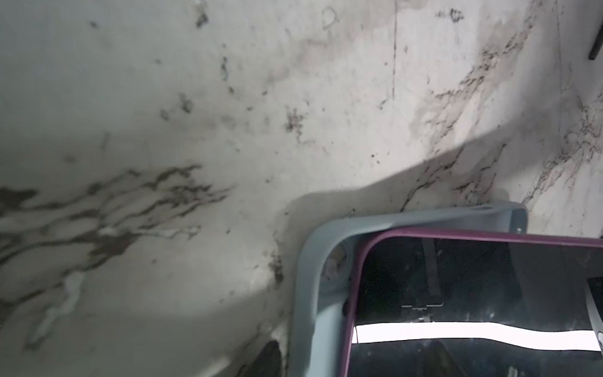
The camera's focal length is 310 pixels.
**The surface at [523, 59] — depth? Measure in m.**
0.147 m.

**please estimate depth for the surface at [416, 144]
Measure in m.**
0.117 m.

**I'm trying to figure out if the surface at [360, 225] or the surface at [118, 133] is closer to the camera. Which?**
The surface at [118, 133].

